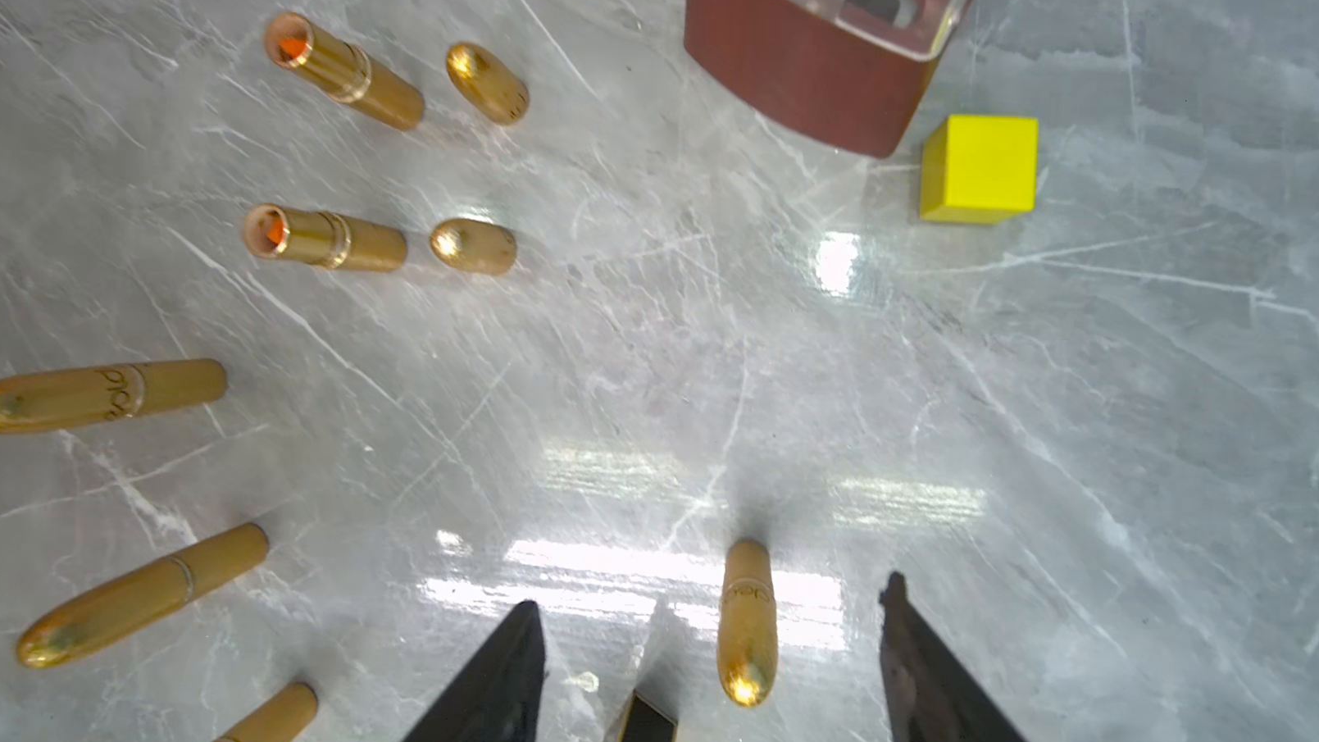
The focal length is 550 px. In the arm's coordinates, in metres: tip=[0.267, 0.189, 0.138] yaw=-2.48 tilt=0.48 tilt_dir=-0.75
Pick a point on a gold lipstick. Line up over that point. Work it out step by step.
Gold lipstick: pixel (131, 602)
Spot straight below the gripper: (742, 453)
Offset right in the picture ≈ -0.203 m
Offset up in the picture ≈ -0.040 m
Picture right, in the arm's axes = (cos(yaw), sin(yaw)) = (cos(-2.48), sin(-2.48)) = (-0.789, -0.614)
Picture up, in the arm's axes = (-sin(yaw), cos(yaw)) = (0.614, -0.789)
Move = offset right · picture right + offset up · picture up = -0.203 · (-0.789, -0.614) + (-0.040) · (0.614, -0.789) = (0.136, 0.156) m
Goal = tip + move = (0.267, 0.189) + (0.136, 0.156) = (0.403, 0.345) m
Distance to move = √(0.136² + 0.156²) = 0.207 m
Lined up to begin with (within 0.02 m)? 0.207 ≥ 0.02, so no
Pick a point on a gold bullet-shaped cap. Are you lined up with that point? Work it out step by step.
Gold bullet-shaped cap: pixel (748, 625)
Spot straight below the gripper: (742, 453)
Offset right in the picture ≈ 0.004 m
Offset up in the picture ≈ -0.035 m
Picture right, in the arm's axes = (cos(yaw), sin(yaw)) = (cos(-2.48), sin(-2.48)) = (-0.789, -0.614)
Picture up, in the arm's axes = (-sin(yaw), cos(yaw)) = (0.614, -0.789)
Move = offset right · picture right + offset up · picture up = 0.004 · (-0.789, -0.614) + (-0.035) · (0.614, -0.789) = (-0.025, 0.025) m
Goal = tip + move = (0.267, 0.189) + (-0.025, 0.025) = (0.242, 0.214) m
Distance to move = √((-0.025)² + 0.025²) = 0.035 m
Lined up (within 0.02 m)? 0.035 ≥ 0.02, so no
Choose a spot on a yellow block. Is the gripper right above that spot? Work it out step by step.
Yellow block: pixel (978, 157)
Spot straight below the gripper: (742, 453)
Offset right in the picture ≈ 0.080 m
Offset up in the picture ≈ 0.101 m
Picture right, in the arm's axes = (cos(yaw), sin(yaw)) = (cos(-2.48), sin(-2.48)) = (-0.789, -0.614)
Picture up, in the arm's axes = (-sin(yaw), cos(yaw)) = (0.614, -0.789)
Move = offset right · picture right + offset up · picture up = 0.080 · (-0.789, -0.614) + 0.101 · (0.614, -0.789) = (-0.001, -0.129) m
Goal = tip + move = (0.267, 0.189) + (-0.001, -0.129) = (0.266, 0.060) m
Distance to move = √((-0.001)² + (-0.129)²) = 0.129 m
Lined up (within 0.02 m)? 0.129 ≥ 0.02, so no
